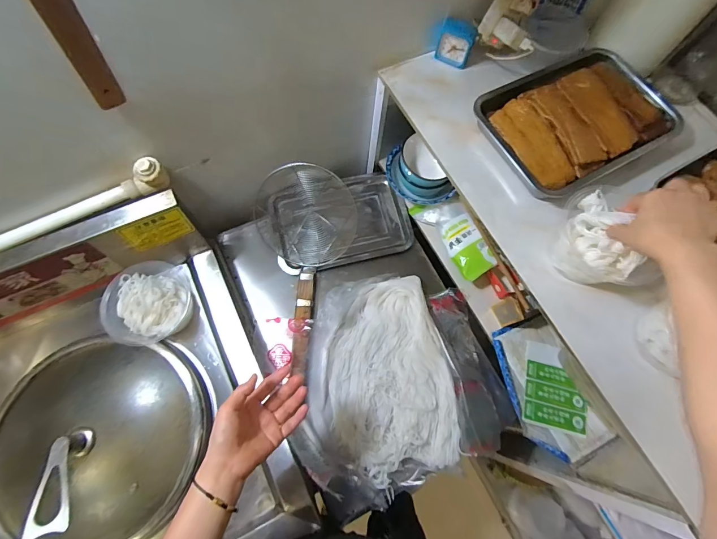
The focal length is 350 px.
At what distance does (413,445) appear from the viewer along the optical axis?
0.638m

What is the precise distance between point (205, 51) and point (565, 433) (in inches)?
34.44

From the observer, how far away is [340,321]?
70.8cm

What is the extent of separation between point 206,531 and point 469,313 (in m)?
0.564

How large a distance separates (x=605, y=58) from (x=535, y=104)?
20.9 centimetres

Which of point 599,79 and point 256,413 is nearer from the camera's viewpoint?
point 256,413

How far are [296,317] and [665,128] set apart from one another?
2.362 feet

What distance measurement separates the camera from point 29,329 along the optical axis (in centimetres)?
61.9

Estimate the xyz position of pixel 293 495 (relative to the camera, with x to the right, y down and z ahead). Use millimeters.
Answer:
(-112, 387, 595)

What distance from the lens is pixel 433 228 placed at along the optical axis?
767 millimetres

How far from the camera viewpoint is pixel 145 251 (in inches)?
23.29

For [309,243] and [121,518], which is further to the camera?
[309,243]

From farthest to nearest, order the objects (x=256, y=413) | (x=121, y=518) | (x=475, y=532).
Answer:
1. (x=475, y=532)
2. (x=121, y=518)
3. (x=256, y=413)

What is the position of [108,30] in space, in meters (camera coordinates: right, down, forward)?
(-0.269, -0.257, 0.374)

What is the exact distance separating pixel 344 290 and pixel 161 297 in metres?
0.330

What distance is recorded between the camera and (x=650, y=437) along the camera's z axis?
450 mm

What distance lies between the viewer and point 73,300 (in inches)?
24.70

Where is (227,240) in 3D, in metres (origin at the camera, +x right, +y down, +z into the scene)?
(-0.292, -0.065, 0.775)

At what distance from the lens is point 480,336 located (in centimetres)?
72.1

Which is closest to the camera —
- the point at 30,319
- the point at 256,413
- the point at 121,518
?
the point at 256,413

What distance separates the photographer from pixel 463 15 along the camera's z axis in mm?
774

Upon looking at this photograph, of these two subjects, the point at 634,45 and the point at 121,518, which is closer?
the point at 121,518

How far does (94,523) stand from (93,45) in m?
0.625
